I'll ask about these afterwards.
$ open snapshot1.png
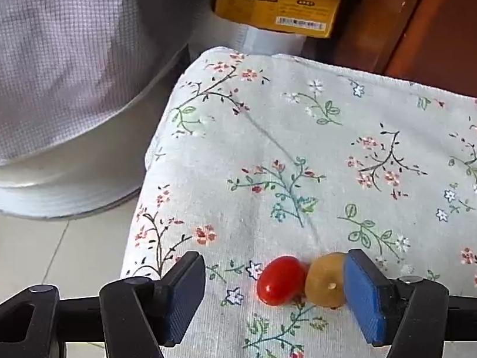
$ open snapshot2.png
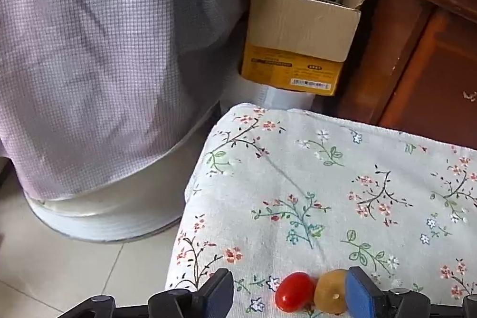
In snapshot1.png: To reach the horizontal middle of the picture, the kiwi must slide left.
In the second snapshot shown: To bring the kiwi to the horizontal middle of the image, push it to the left.
